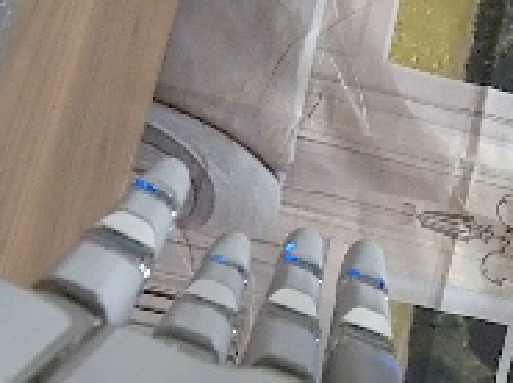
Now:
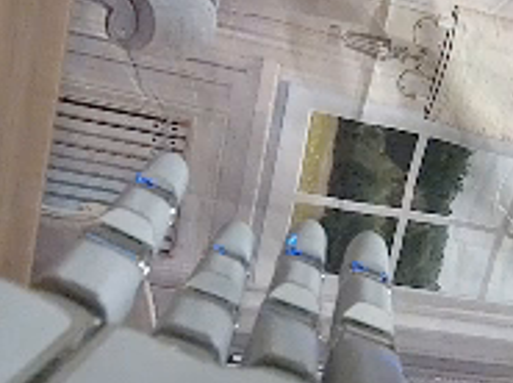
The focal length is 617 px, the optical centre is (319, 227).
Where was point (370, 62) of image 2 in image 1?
[449, 243]
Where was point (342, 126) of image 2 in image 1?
[419, 315]
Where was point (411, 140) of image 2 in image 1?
[499, 332]
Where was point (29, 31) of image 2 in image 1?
[78, 198]
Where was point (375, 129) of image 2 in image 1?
[457, 318]
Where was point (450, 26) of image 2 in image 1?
out of view
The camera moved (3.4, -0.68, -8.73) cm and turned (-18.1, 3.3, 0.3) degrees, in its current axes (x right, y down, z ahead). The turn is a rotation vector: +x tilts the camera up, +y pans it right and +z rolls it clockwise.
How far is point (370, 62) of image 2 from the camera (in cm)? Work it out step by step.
Match in image 1: (449, 243)
Lens distortion: small, but non-square pixels can throw off triangulation
Depth ≈ 62.9 cm
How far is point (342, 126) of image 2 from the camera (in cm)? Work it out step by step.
Match in image 1: (419, 315)
Lens distortion: small, but non-square pixels can throw off triangulation
Depth ≈ 65.3 cm
